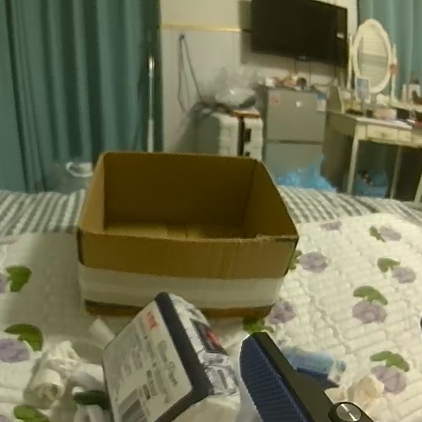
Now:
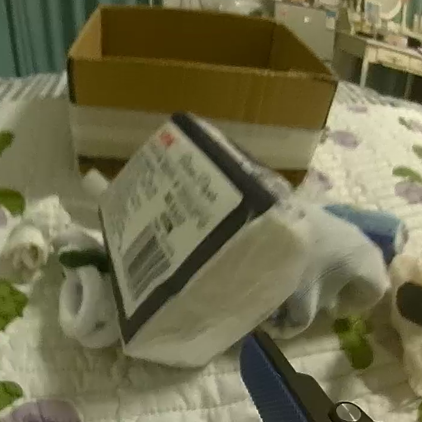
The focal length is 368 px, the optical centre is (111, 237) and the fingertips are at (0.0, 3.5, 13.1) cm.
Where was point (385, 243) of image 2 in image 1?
[321, 378]
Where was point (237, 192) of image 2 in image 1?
[189, 383]
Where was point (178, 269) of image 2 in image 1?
out of view
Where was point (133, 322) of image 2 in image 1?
out of view
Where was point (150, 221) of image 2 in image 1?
[136, 388]
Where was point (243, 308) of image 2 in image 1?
out of view
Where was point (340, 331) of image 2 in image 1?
out of view
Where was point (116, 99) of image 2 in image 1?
[116, 265]
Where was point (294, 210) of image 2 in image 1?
[226, 391]
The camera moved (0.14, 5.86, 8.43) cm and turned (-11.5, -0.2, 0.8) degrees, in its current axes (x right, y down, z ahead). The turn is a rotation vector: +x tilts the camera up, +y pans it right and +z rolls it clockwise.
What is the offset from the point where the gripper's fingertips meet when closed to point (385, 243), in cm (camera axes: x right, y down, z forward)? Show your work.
Match in image 1: (321, 378)
Lens distortion: too large to triangulate
Depth by eye ≈ 18.5 cm
Right of the camera ≈ 17.3 cm
Down from the camera ≈ 0.3 cm
Offset = (right, down, depth) - fingertips = (17.3, 0.3, 18.5) - (0.0, 3.5, 13.1) = (17.3, -3.2, 5.4) cm
Is that point where the fingertips would close? no
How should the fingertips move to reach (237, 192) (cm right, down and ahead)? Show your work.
Match in image 1: (189, 383)
Lens distortion: too large to triangulate
Depth by eye ≈ 12.6 cm
Right of the camera ≈ 4.5 cm
Down from the camera ≈ -1.6 cm
Offset = (right, down, depth) - fingertips = (4.5, -1.6, 12.6) - (0.0, 3.5, 13.1) = (4.5, -5.1, -0.5) cm
Is that point where the fingertips would close? no
